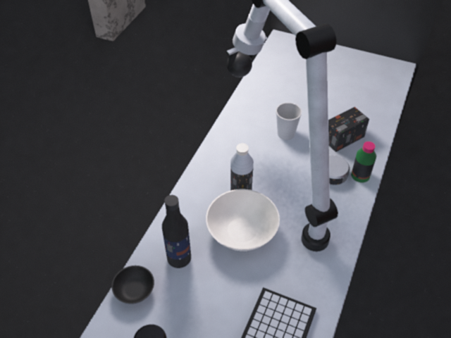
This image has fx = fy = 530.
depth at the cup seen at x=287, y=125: 150 cm
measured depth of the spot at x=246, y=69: 135 cm
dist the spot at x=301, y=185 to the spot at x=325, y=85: 46 cm
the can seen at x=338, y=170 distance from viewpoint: 143 cm
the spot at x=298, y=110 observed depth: 152 cm
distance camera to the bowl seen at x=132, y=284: 124 cm
